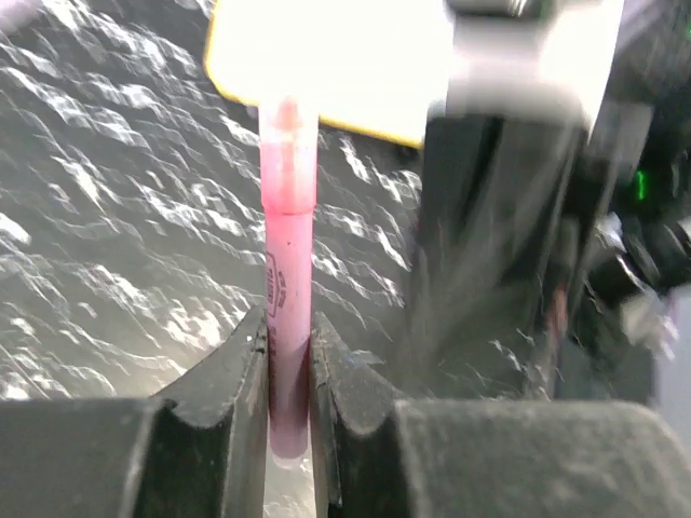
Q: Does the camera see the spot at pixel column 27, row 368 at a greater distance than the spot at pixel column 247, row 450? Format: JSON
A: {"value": true}
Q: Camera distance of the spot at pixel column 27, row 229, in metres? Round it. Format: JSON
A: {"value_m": 0.38}
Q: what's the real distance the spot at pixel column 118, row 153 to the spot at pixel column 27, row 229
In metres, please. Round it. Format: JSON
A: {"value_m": 0.12}
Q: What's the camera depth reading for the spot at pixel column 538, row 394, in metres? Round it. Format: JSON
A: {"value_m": 0.51}
